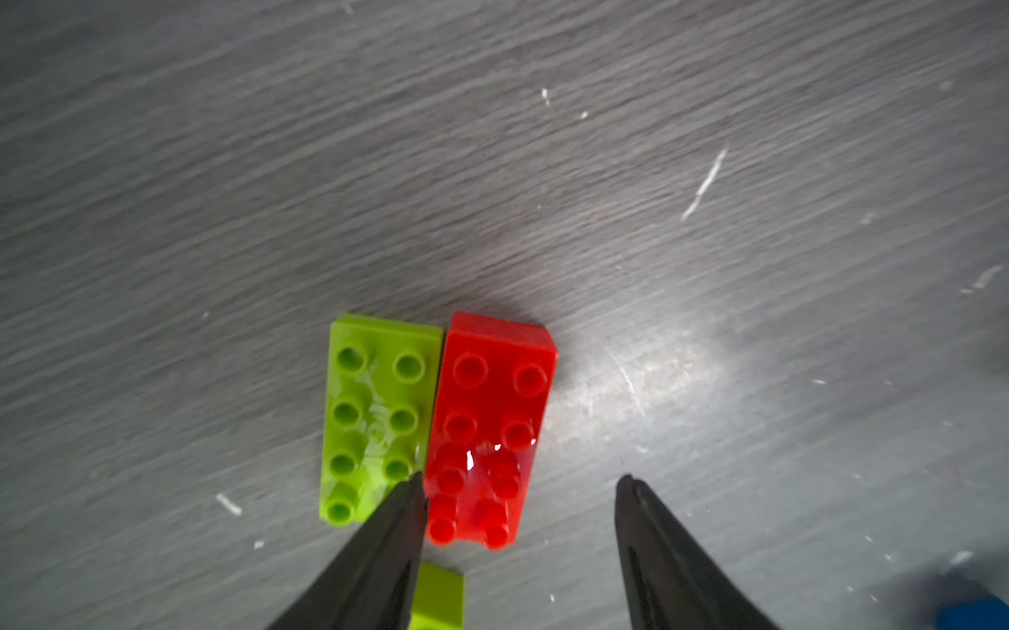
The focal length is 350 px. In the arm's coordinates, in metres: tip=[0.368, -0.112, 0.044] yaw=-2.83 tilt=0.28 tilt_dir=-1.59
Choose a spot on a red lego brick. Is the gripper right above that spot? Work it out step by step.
Red lego brick: pixel (492, 426)
Where the gripper would land: (512, 486)
Gap right in the picture ≈ -0.006 m
Gap up in the picture ≈ 0.018 m
Picture right, in the arm's axes = (cos(yaw), sin(yaw)) = (cos(-2.83), sin(-2.83)) = (-0.952, -0.307)
Picture up, in the arm's axes = (-sin(yaw), cos(yaw)) = (0.307, -0.952)
Move = gap right * picture right + gap up * picture up = -0.006 * (-0.952, -0.307) + 0.018 * (0.307, -0.952) = (0.011, -0.015) m
Target = tip + move = (0.368, -0.112) + (0.011, -0.015) = (0.379, -0.127) m
Distance to move = sqrt(0.011^2 + (-0.015)^2) = 0.019 m
Lined up (within 0.02 m)? 0.019 < 0.02, so yes
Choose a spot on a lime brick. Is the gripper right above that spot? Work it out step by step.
Lime brick: pixel (377, 414)
Where the gripper would land: (512, 486)
Gap right in the picture ≈ -0.039 m
Gap up in the picture ≈ 0.018 m
Picture right, in the arm's axes = (cos(yaw), sin(yaw)) = (cos(-2.83), sin(-2.83)) = (-0.952, -0.307)
Picture up, in the arm's axes = (-sin(yaw), cos(yaw)) = (0.307, -0.952)
Move = gap right * picture right + gap up * picture up = -0.039 * (-0.952, -0.307) + 0.018 * (0.307, -0.952) = (0.043, -0.005) m
Target = tip + move = (0.368, -0.112) + (0.043, -0.005) = (0.411, -0.117) m
Distance to move = sqrt(0.043^2 + (-0.005)^2) = 0.043 m
Lined up (within 0.02 m)? 0.043 >= 0.02, so no
